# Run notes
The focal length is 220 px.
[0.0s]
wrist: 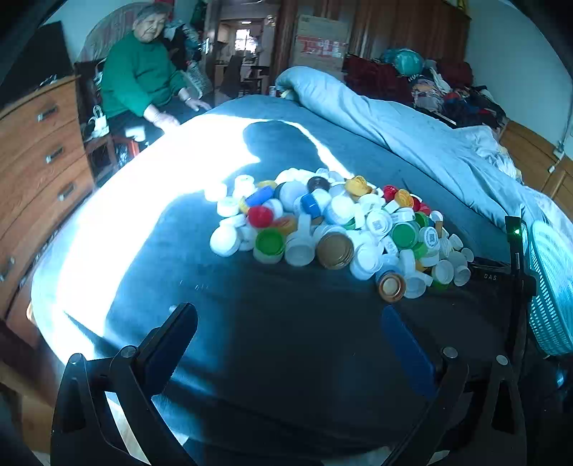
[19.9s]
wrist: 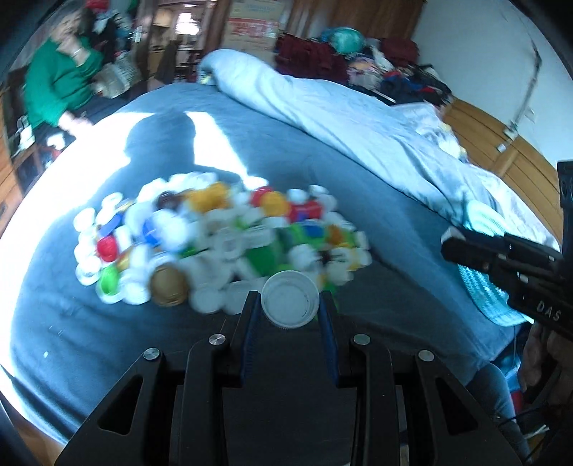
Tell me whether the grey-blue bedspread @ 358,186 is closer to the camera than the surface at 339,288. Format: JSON {"result": false}
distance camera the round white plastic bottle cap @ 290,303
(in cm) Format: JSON {"result_cm": 11.4}
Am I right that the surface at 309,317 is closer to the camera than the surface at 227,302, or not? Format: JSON {"result": true}
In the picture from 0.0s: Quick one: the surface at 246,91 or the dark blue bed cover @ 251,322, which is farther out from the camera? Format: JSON {"result": "surface at 246,91"}
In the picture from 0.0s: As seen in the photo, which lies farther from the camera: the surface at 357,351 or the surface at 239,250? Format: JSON {"result": "surface at 239,250"}
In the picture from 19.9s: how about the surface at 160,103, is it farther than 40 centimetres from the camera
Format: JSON {"result": true}
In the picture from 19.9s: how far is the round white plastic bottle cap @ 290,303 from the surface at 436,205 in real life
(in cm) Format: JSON {"result_cm": 62.4}
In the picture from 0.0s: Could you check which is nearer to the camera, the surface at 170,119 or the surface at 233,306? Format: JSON {"result": "surface at 233,306"}
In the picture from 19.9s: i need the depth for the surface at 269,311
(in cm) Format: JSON {"result_cm": 11.2}
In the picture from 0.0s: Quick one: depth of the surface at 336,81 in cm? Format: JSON {"result_cm": 84.4}
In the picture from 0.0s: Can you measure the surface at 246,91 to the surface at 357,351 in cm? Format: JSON {"result_cm": 442.7}
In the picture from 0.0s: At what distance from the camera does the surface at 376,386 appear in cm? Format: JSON {"result_cm": 14.5}
